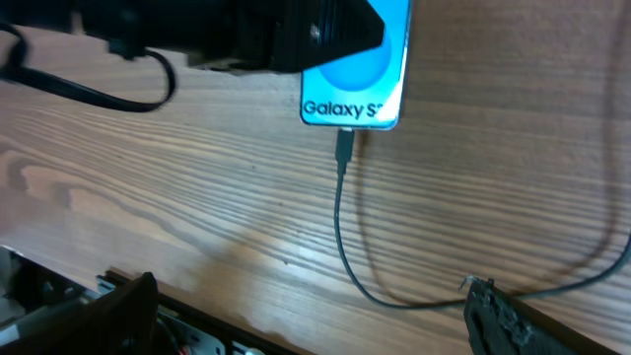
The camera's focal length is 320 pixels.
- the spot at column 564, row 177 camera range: 19.7 cm
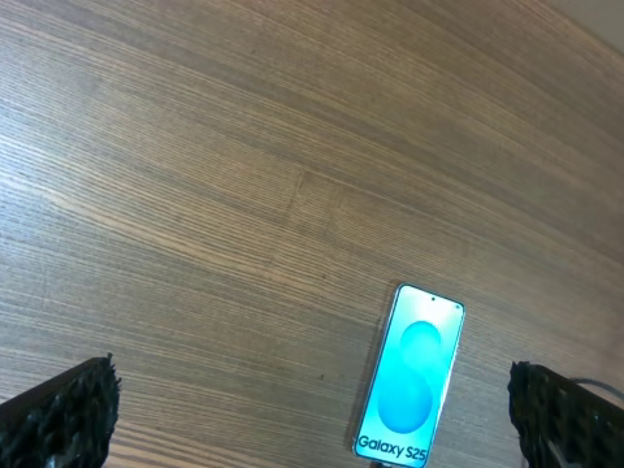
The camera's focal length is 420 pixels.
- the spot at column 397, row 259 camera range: 36.8 cm
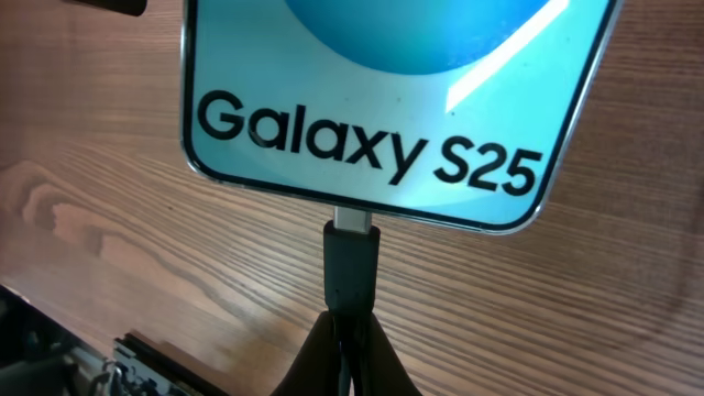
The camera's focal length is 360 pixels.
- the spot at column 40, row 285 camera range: 56.0 cm
